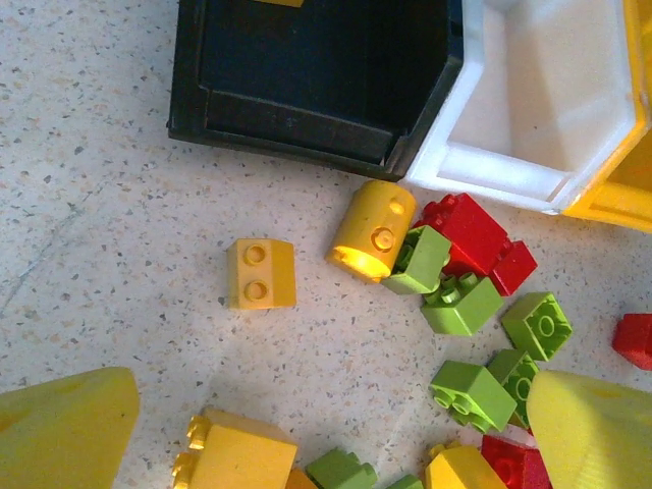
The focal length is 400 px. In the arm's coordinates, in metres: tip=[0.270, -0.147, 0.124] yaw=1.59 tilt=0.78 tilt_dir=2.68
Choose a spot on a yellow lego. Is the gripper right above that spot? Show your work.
Yellow lego: pixel (262, 273)
Where the gripper would land: (236, 355)
Gap right in the picture ≈ 0.004 m
Gap up in the picture ≈ 0.037 m
Picture right, in the arm's axes = (cos(yaw), sin(yaw)) = (cos(1.59), sin(1.59)) = (-0.019, 1.000)
Picture up, in the arm's axes = (-sin(yaw), cos(yaw)) = (-1.000, -0.019)
Move = gap right × picture right + gap up × picture up = 0.004 × (-0.019, 1.000) + 0.037 × (-1.000, -0.019) = (-0.037, 0.003) m
New position = tip + move = (0.270, -0.147) + (-0.037, 0.003) = (0.233, -0.144) m
Distance to move = √((-0.037)² + 0.003²) = 0.037 m
Lined up (within 0.02 m)? 0.037 ≥ 0.02, so no
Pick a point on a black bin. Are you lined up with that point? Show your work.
Black bin: pixel (307, 113)
Where the gripper would land: (236, 355)
Gap right in the picture ≈ 0.018 m
Gap up in the picture ≈ 0.111 m
Picture right, in the arm's axes = (cos(yaw), sin(yaw)) = (cos(1.59), sin(1.59)) = (-0.019, 1.000)
Picture up, in the arm's axes = (-sin(yaw), cos(yaw)) = (-1.000, -0.019)
Move = gap right × picture right + gap up × picture up = 0.018 × (-0.019, 1.000) + 0.111 × (-1.000, -0.019) = (-0.111, 0.016) m
New position = tip + move = (0.270, -0.147) + (-0.111, 0.016) = (0.159, -0.131) m
Distance to move = √((-0.111)² + 0.016²) = 0.112 m
Lined up (within 0.02 m)? 0.112 ≥ 0.02, so no
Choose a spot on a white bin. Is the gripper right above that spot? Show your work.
White bin: pixel (489, 168)
Where the gripper would land: (236, 355)
Gap right in the picture ≈ 0.128 m
Gap up in the picture ≈ 0.103 m
Picture right, in the arm's axes = (cos(yaw), sin(yaw)) = (cos(1.59), sin(1.59)) = (-0.019, 1.000)
Picture up, in the arm's axes = (-sin(yaw), cos(yaw)) = (-1.000, -0.019)
Move = gap right × picture right + gap up × picture up = 0.128 × (-0.019, 1.000) + 0.103 × (-1.000, -0.019) = (-0.105, 0.126) m
New position = tip + move = (0.270, -0.147) + (-0.105, 0.126) = (0.165, -0.021) m
Distance to move = √((-0.105)² + 0.126²) = 0.164 m
Lined up (within 0.02 m)? 0.164 ≥ 0.02, so no
